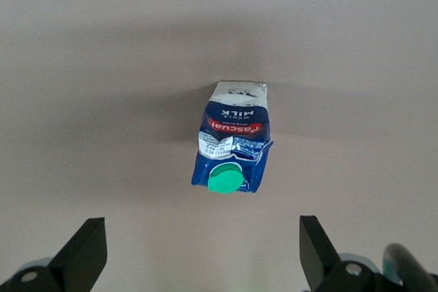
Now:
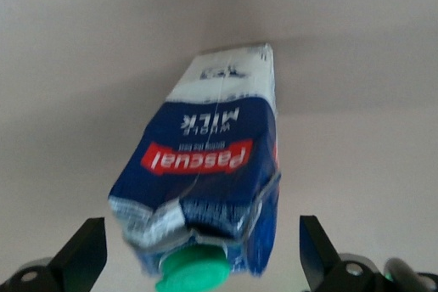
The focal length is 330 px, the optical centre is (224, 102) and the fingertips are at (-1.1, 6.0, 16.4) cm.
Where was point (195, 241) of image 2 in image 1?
[234, 158]
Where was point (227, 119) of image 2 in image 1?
[247, 114]
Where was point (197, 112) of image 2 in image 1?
[229, 109]
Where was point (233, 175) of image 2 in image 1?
[253, 134]
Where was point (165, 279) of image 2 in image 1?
[215, 176]
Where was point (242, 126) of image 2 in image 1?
[255, 118]
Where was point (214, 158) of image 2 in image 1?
[242, 128]
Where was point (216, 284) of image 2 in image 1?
[234, 188]
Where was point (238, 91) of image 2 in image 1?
[251, 102]
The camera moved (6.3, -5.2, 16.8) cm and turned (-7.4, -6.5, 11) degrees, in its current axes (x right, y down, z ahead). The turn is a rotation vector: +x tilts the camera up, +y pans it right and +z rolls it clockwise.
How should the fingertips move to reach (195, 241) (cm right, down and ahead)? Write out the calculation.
Match in image 1: (234, 158)
Lens distortion: small
Corrected for the turn = (234, 158) rotated by (7.4, 6.5, -11) degrees = (278, 109)
Parallax in y = 109 - 241 = -132 px
Pixels from centre = 109 - 102 = 7 px
Depth = (focal length * move down - pixels from centre * move ahead) / parallax = (330 * (-5.2) - 7 * 16.8) / (-132) = (-1716 - 117.6) / (-132) = -1833.6 / (-132) = 13.9 cm
Right of the camera = (x - centre x) * depth / focal length = (195 - 224) * 13.9 / 330 = -1.2 cm
Down from the camera = (y - centre y) * depth / focal length = (241 - 102) * 13.9 / 330 = 5.9 cm
Offset = (right, down, depth) - fingertips = (-1.2, 5.9, 13.9) - (-1.1, 6.0, 16.4) = (-0.1, -0.1, -2.5) cm
Between the fingers? yes
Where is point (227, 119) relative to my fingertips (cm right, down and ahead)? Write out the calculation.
Match in image 1: (247, 114)
Lens distortion: small
Corrected for the turn = (247, 114) rotated by (7.4, 6.5, -11) degrees = (283, 63)
Parallax in x = 283 - 227 = 56 px
Pixels from centre = 283 - 224 = 59 px
Depth = (focal length * move right - pixels from centre * move ahead) / parallax = (330 * 6.3 - 59 * 16.8) / 56 = (2079 - 991.2) / 56 = 1087.8 / 56 = 19.4 cm
Right of the camera = (x - centre x) * depth / focal length = (227 - 224) * 19.4 / 330 = 0.2 cm
Down from the camera = (y - centre y) * depth / focal length = (119 - 102) * 19.4 / 330 = 1.0 cm
Offset = (right, down, depth) - fingertips = (0.2, 1.0, 19.4) - (-1.1, 6.0, 16.4) = (1.3, -5.0, 3.0) cm
Between the fingers? no
